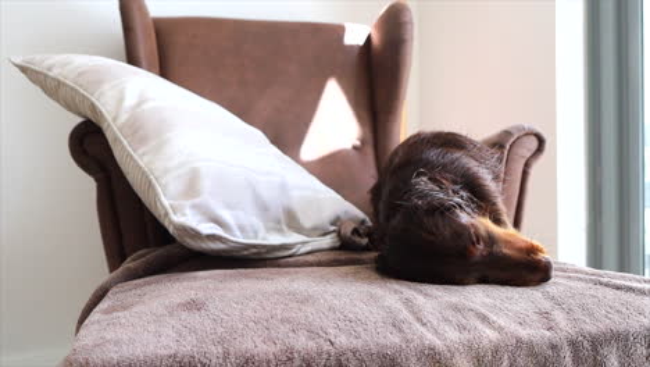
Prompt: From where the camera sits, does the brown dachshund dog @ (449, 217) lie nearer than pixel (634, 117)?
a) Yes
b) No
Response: a)

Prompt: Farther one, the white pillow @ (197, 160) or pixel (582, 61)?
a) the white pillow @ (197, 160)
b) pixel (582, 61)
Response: b)

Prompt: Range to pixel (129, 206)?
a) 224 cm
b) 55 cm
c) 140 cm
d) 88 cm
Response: c)

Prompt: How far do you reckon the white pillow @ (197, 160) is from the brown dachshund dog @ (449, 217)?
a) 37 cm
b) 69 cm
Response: a)

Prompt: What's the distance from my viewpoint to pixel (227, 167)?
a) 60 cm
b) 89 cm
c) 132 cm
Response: c)

